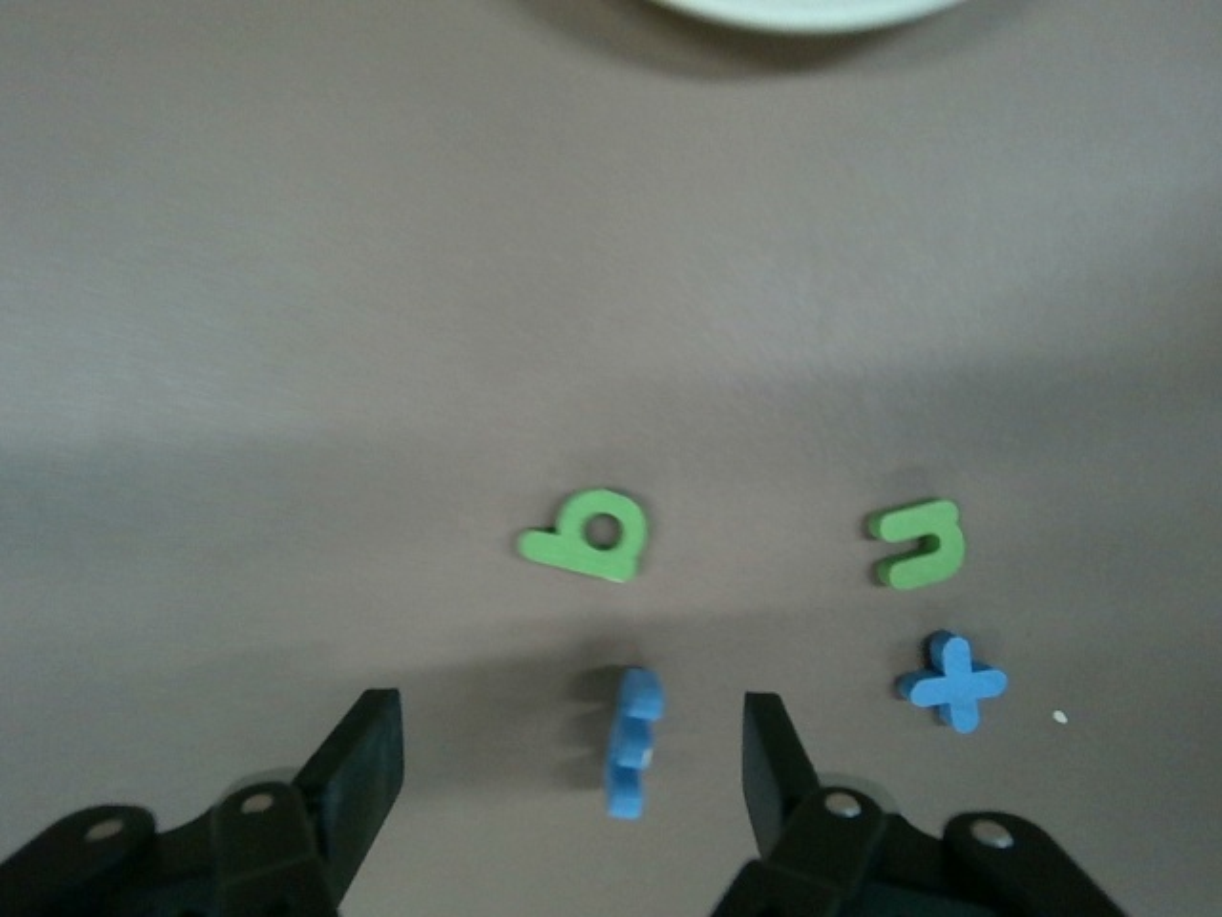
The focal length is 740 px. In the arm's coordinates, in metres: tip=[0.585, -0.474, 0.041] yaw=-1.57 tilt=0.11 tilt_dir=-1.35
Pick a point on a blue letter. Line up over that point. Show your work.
Blue letter: pixel (631, 742)
Going straight down, the gripper lands at: (564, 675)
Offset right in the picture ≈ 0.016 m
Offset up in the picture ≈ -0.012 m
Picture right, in the arm's axes = (cos(yaw), sin(yaw)) = (cos(-1.57), sin(-1.57)) = (0.001, -1.000)
Picture up, in the arm's axes = (-sin(yaw), cos(yaw)) = (1.000, 0.001)
Move = offset right × picture right + offset up × picture up = 0.016 × (0.001, -1.000) + (-0.012) × (1.000, 0.001) = (-0.012, -0.016) m
Target = tip + move = (0.585, -0.474) + (-0.012, -0.016) = (0.573, -0.490) m
Length of the move = √((-0.012)² + (-0.016)²) = 0.02000 m
Lined up before the move (within 0.02 m)? 0.02000 ≥ 0.02, so no
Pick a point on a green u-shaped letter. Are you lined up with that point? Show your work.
Green u-shaped letter: pixel (949, 543)
Going straight down, the gripper lands at: (564, 675)
Offset right in the picture ≈ 0.111 m
Offset up in the picture ≈ 0.035 m
Picture right, in the arm's axes = (cos(yaw), sin(yaw)) = (cos(-1.57), sin(-1.57)) = (0.001, -1.000)
Picture up, in the arm's axes = (-sin(yaw), cos(yaw)) = (1.000, 0.001)
Move = offset right × picture right + offset up × picture up = 0.111 × (0.001, -1.000) + 0.035 × (1.000, 0.001) = (0.035, -0.111) m
Target = tip + move = (0.585, -0.474) + (0.035, -0.111) = (0.620, -0.585) m
Length of the move = √(0.035² + (-0.111)²) = 0.116 m
Lined up (within 0.02 m)? 0.116 ≥ 0.02, so no
